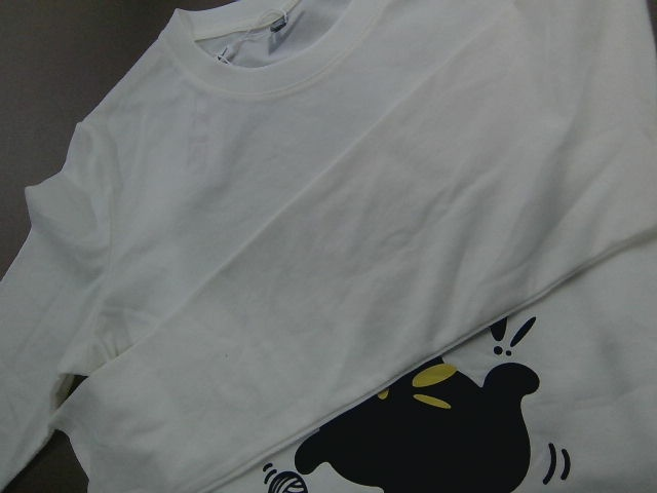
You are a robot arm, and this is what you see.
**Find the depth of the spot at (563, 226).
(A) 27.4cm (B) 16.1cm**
A

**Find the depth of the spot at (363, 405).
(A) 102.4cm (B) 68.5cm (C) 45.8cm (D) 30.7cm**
D

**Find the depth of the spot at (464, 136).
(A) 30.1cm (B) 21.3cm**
A

